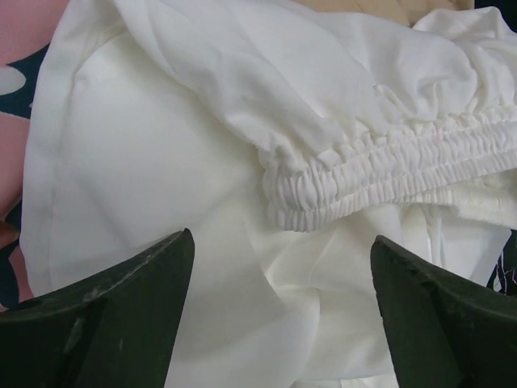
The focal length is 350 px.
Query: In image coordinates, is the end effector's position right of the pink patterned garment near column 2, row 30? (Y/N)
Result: Y
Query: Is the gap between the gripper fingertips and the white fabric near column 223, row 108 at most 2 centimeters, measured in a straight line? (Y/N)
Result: N
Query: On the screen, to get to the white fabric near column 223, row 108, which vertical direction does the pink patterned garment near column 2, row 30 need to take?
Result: down
